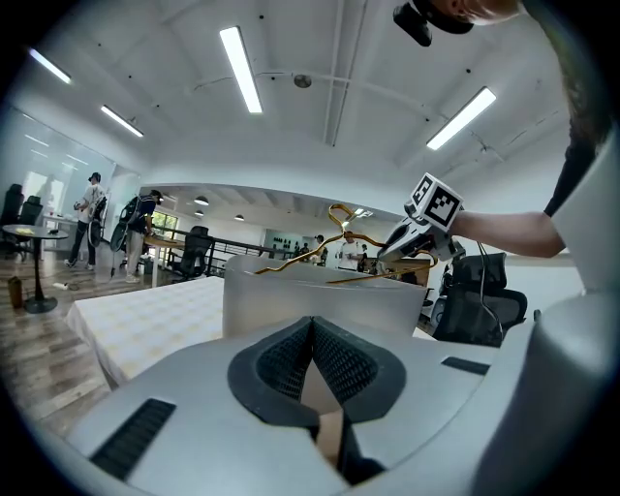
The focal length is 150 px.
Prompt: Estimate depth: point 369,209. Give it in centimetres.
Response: Point 369,209 sits about 343.2 cm away.

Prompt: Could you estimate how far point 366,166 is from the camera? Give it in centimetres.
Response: I'd estimate 331.3 cm.

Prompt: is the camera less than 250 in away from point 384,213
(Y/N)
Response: Y

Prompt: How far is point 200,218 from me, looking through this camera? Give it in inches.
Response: Depth: 221.6 in.

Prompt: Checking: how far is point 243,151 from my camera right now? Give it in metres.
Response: Point 243,151 sits about 3.272 m away.

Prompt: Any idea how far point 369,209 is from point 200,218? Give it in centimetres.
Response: That's roughly 678.0 cm.

